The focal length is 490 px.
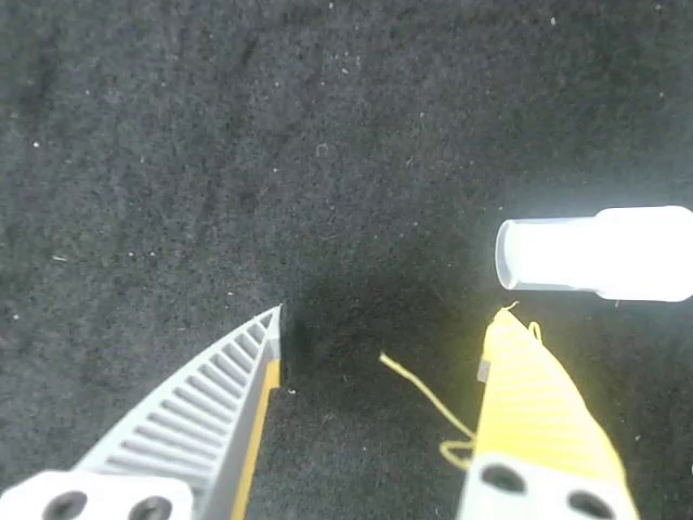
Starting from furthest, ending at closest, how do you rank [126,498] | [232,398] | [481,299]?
[481,299]
[232,398]
[126,498]

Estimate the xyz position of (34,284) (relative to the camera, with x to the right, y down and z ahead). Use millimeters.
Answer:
(-84, 8, 137)

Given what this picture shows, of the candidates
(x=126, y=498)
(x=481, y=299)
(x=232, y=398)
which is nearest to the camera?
(x=126, y=498)

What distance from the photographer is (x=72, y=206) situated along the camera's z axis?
0.442 feet

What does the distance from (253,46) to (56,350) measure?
100mm

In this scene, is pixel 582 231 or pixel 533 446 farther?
pixel 582 231

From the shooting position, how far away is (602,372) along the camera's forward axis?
14.5 cm

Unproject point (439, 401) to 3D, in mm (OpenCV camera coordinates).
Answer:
(30, 42, 142)

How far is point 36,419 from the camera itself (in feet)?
0.467

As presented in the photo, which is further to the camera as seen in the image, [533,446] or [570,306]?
[570,306]

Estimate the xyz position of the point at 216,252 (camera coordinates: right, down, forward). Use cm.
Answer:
(-3.3, 0.0, 13.7)

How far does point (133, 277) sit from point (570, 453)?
11.3 centimetres

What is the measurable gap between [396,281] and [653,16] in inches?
3.79

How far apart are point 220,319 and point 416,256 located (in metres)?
0.058

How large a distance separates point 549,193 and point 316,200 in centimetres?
6.3

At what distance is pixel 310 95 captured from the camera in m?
0.131

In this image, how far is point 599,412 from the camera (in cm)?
14.7

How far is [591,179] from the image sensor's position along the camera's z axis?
134 mm

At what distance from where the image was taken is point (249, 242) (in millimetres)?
137

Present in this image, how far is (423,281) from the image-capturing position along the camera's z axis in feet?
0.451

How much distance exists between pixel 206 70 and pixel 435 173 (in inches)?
2.62

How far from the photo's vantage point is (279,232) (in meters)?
0.136

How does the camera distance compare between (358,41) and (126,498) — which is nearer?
(126,498)
